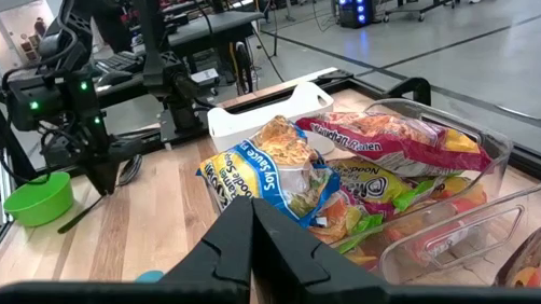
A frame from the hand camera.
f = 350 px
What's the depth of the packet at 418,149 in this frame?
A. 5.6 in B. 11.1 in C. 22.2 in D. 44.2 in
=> B
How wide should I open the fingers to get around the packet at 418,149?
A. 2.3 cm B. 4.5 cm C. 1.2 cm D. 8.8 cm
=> B
